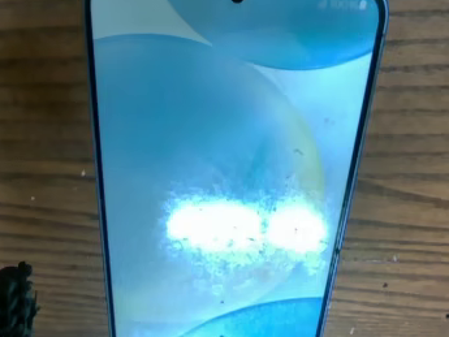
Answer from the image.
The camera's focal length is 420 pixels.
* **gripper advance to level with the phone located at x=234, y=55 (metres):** 0.036
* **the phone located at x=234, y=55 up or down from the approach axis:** up
